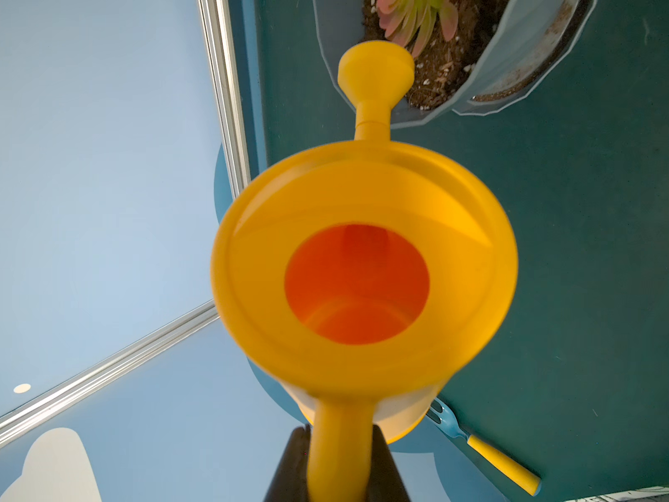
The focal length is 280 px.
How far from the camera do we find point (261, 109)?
512 millimetres

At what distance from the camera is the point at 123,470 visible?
502 mm

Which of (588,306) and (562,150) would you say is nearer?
(562,150)

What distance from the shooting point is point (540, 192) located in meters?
0.26

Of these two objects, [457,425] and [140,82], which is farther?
[457,425]

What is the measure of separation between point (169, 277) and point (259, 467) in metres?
0.41

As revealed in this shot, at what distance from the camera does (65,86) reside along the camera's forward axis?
0.36 metres

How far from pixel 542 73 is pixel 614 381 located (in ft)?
0.94

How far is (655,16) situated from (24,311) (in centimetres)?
78.3

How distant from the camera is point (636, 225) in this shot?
21.9cm

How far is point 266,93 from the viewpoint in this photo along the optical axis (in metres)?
0.50

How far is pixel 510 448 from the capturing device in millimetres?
415

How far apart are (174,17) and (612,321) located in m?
0.59

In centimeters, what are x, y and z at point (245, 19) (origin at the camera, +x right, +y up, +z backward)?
(-12.7, 30.7, -42.7)

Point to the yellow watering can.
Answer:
[361,277]

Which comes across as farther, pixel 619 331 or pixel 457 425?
pixel 457 425

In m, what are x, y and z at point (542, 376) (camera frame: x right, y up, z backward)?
(0.257, -0.145, -0.329)

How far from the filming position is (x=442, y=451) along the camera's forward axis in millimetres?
527
